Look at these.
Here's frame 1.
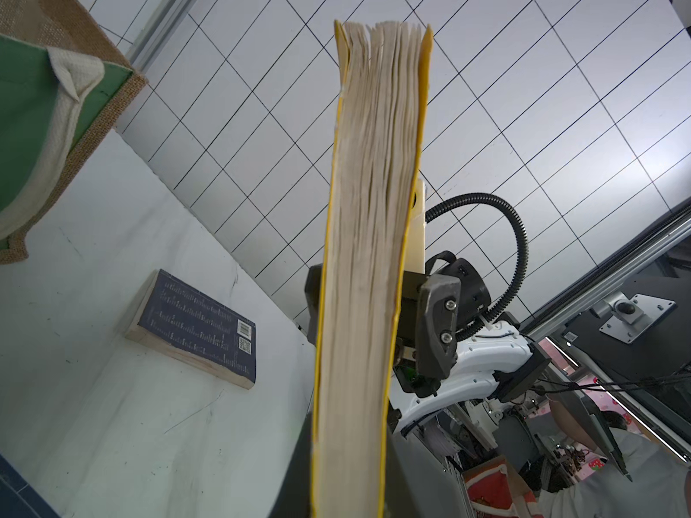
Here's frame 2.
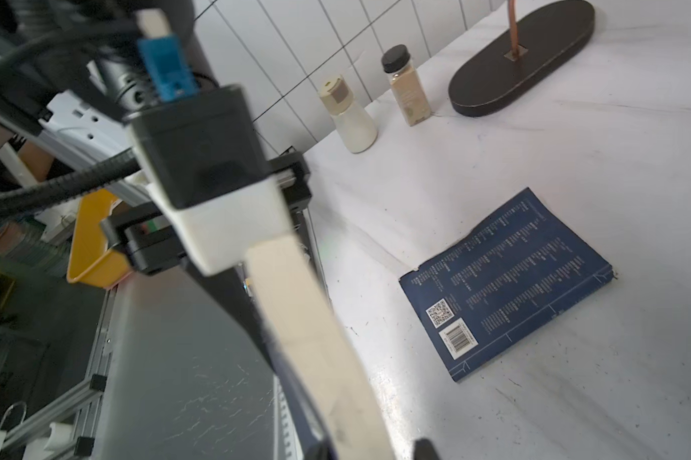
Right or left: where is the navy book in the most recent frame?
Right
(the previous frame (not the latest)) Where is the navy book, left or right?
Left
